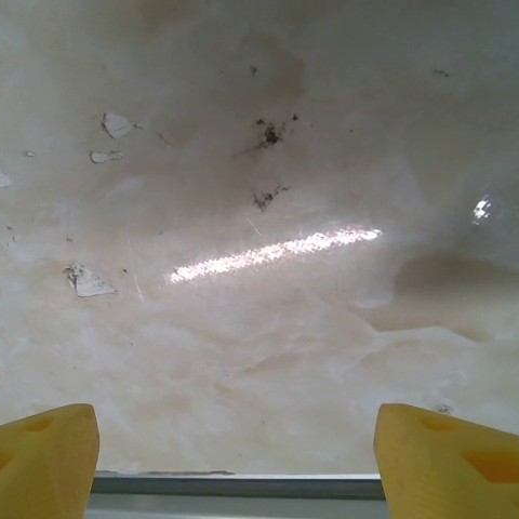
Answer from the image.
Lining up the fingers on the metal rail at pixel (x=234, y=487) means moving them 0 millimetres to the left and 109 millimetres down.
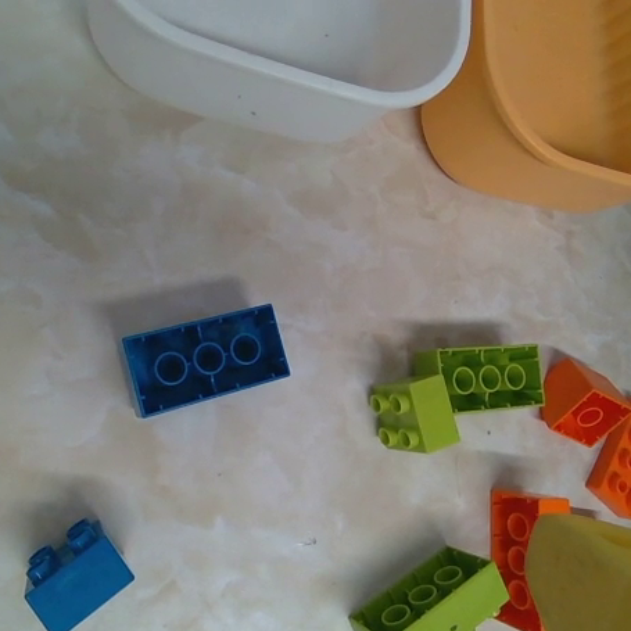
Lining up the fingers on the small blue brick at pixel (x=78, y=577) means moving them 60 millimetres to the left and 81 millimetres down.
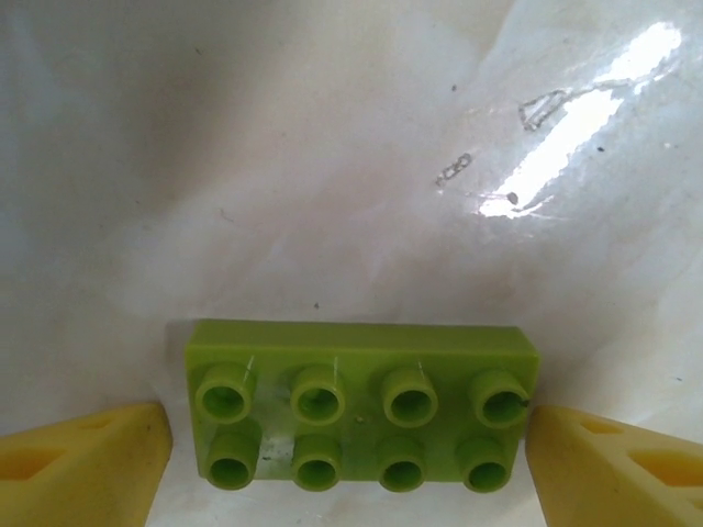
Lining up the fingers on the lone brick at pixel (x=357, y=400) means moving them 2 millimetres to the right and 16 millimetres up.
